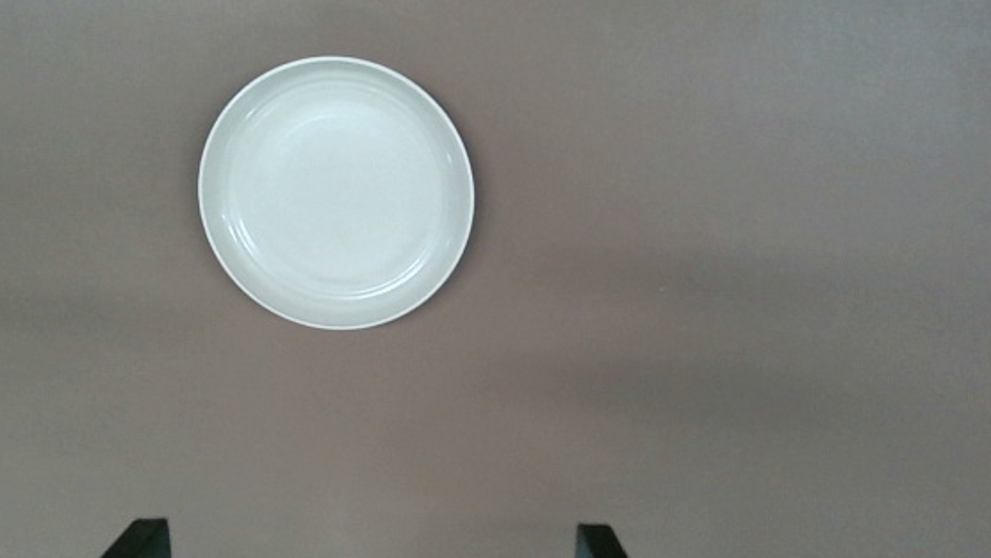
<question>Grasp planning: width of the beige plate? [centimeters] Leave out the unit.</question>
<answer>20.0</answer>
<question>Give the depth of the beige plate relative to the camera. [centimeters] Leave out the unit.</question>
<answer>51.7</answer>
